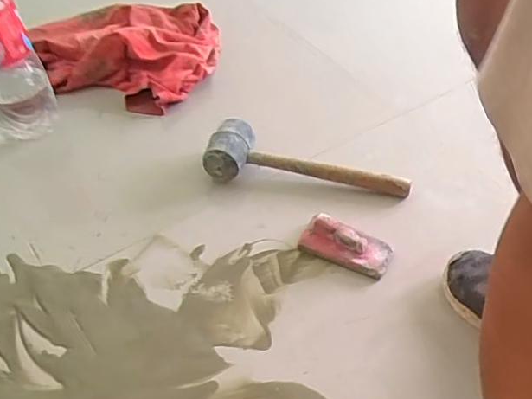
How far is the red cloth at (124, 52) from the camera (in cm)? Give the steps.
Edges: (32, 46), (220, 42)
Physical span ~ 32.2 cm
Span in the image = sqrt((220 - 32)**2 + (46 - 42)**2) = 188 px
Focal length ~ 520 px
Distance from the camera = focal length * physical span / span in the image = 520 * 32.2 / 188 = 89.1 cm
